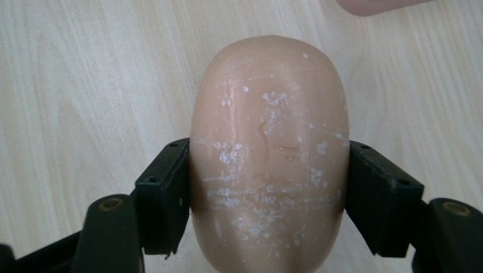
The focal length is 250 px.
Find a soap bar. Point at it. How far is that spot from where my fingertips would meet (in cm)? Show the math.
Where the fingertips would meet: pixel (260, 155), depth ≈ 11.2 cm
Soap bar: pixel (269, 142), depth ≈ 7.2 cm
Forward = object depth - fingertip depth = 7.2 - 11.2 = -4.0 cm
Right of the fingertips ≈ -0.1 cm
Down from the fingertips ≈ -0.7 cm
Distance = √(forward² + right² + down²) = √((-4.0)² + (-0.1)² + (-0.7)²) = 4.1 cm
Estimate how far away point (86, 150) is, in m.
0.144
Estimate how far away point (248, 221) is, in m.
0.073
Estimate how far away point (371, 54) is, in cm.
15.5
